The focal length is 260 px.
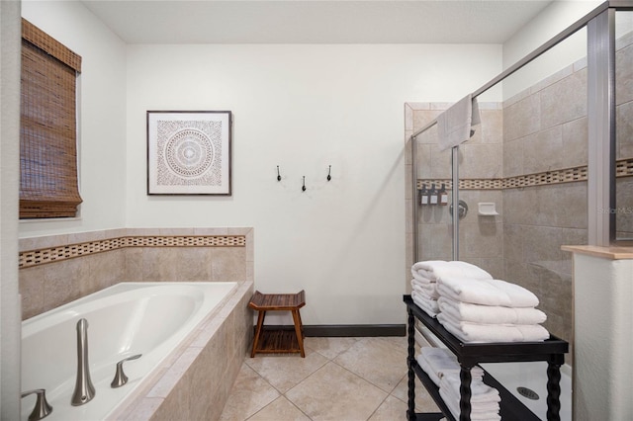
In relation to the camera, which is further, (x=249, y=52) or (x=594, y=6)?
(x=249, y=52)

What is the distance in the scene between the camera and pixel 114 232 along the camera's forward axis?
79.4 inches

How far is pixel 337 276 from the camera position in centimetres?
221

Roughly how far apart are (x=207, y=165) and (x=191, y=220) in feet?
1.62

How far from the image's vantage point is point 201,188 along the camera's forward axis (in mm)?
2160

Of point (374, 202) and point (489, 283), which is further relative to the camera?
point (374, 202)

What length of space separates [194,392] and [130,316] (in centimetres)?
97

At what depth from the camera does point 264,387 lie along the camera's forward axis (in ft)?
5.16

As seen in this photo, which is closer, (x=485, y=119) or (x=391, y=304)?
(x=485, y=119)

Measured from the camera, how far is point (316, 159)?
220cm

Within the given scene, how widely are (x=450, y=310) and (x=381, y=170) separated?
1441 millimetres

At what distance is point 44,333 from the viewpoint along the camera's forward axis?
4.23 feet

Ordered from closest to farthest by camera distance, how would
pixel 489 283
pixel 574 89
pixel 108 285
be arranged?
pixel 489 283 → pixel 574 89 → pixel 108 285

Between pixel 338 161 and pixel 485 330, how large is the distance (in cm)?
161

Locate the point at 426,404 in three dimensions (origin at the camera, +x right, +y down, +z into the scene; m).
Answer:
(0.63, 1.11, 1.45)

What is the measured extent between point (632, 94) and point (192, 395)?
231cm

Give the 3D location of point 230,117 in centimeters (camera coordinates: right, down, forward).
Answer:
(-72, -79, 215)

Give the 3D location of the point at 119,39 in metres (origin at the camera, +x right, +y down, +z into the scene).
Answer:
(-1.62, -1.41, 2.09)

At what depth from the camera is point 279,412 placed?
1392mm

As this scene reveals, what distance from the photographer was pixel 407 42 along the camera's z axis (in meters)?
2.17

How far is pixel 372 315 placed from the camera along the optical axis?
221 cm

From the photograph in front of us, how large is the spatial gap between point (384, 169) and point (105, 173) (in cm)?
222

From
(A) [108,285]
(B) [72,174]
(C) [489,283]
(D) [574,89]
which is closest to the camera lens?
(C) [489,283]
